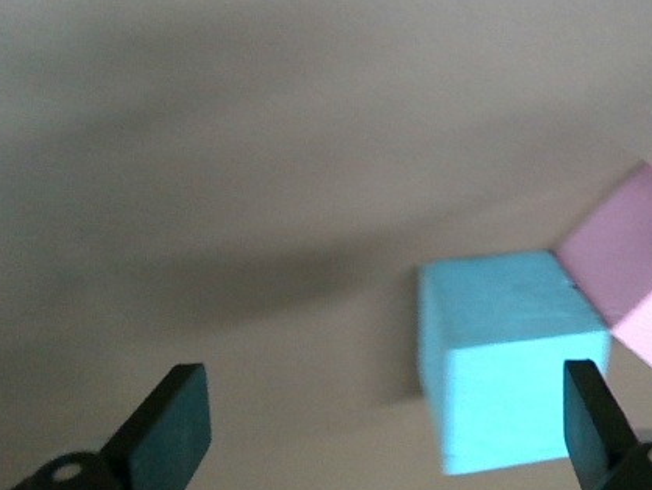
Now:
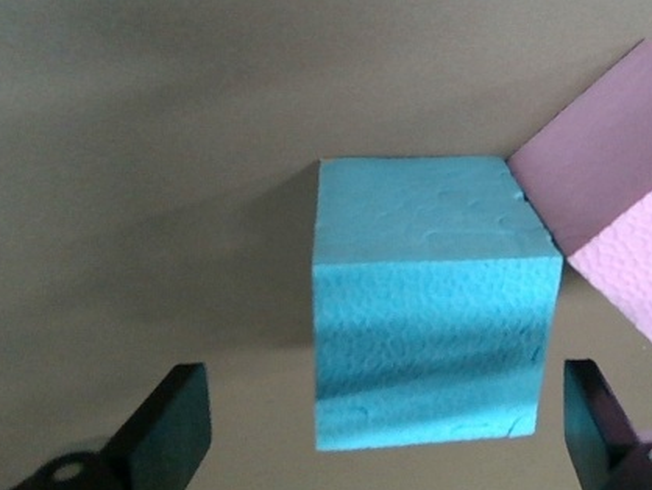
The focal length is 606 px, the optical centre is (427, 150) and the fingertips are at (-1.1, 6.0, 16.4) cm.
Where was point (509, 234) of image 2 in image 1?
[569, 316]
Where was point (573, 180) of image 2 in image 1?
[606, 272]
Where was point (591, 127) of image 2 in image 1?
[613, 231]
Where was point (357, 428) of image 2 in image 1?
[479, 457]
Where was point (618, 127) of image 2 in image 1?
[633, 233]
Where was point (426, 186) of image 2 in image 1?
[503, 280]
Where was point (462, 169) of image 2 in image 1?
[523, 263]
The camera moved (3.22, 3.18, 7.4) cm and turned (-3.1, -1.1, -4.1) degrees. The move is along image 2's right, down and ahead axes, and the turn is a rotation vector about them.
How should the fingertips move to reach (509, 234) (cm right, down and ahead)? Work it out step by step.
Same point in image 1: (569, 316)
Lens distortion: small
Without the rotation = (569, 316) rotated by (3.1, 1.1, 4.1) degrees = (568, 292)
Parallax in x = 568 - 509 = 59 px
Pixels from centre = 568 - 427 = 141 px
Depth = (focal length * move right - pixels from centre * move ahead) / parallax = (606 * 3.22 - 141 * 7.4) / 59 = (1951.32 - 1043.4) / 59 = 907.92 / 59 = 15.4 cm
Right of the camera = (x - centre x) * depth / focal length = (509 - 427) * 15.4 / 606 = 2.1 cm
Down from the camera = (y - centre y) * depth / focal length = (234 - 150) * 15.4 / 606 = 2.1 cm
Offset = (right, down, depth) - fingertips = (2.1, 2.1, 15.4) - (-1.1, 6.0, 16.4) = (3.2, -3.9, -1.0) cm
Would closing now pinch that exact spot? no
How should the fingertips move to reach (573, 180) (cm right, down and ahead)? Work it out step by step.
Same point in image 1: (606, 272)
Lens distortion: small
Without the rotation = (606, 272) rotated by (3.1, 1.1, 4.1) degrees = (609, 252)
Parallax in y = 252 - 180 = 72 px
Pixels from centre = 252 - 150 = 102 px
Depth = (focal length * move down - pixels from centre * move ahead) / parallax = (606 * 3.18 - 102 * 7.4) / 72 = (1927.08 - 754.8) / 72 = 1172.28 / 72 = 16.3 cm
Right of the camera = (x - centre x) * depth / focal length = (573 - 427) * 16.3 / 606 = 3.9 cm
Down from the camera = (y - centre y) * depth / focal length = (180 - 150) * 16.3 / 606 = 0.8 cm
Offset = (right, down, depth) - fingertips = (3.9, 0.8, 16.3) - (-1.1, 6.0, 16.4) = (5.0, -5.2, -0.1) cm
Would closing now pinch that exact spot? no
